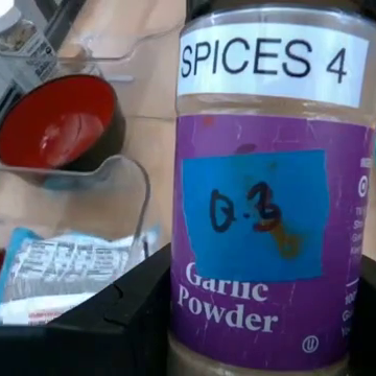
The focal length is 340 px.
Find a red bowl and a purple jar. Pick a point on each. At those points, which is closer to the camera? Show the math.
Red bowl: pixel (61, 130), depth ≈ 32.7 cm
Purple jar: pixel (273, 198), depth ≈ 6.0 cm
Compare the depths: 6.0 < 32.7
Closer to the camera: purple jar
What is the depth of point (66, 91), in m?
0.32
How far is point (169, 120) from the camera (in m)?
0.36
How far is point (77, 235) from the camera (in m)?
0.25
